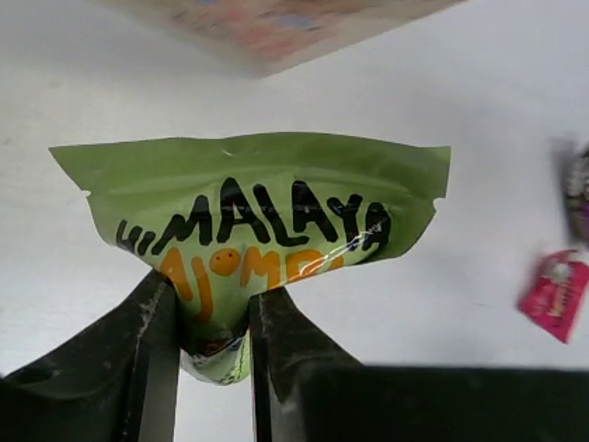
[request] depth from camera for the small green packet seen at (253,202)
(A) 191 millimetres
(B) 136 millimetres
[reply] B
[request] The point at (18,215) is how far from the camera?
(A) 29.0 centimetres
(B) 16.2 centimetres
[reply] A
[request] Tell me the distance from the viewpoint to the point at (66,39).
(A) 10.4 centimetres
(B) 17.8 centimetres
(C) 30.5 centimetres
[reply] C
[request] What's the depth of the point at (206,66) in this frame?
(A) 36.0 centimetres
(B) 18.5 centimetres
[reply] A
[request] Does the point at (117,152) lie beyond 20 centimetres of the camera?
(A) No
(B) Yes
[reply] A
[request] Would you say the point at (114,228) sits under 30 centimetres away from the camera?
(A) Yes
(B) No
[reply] A
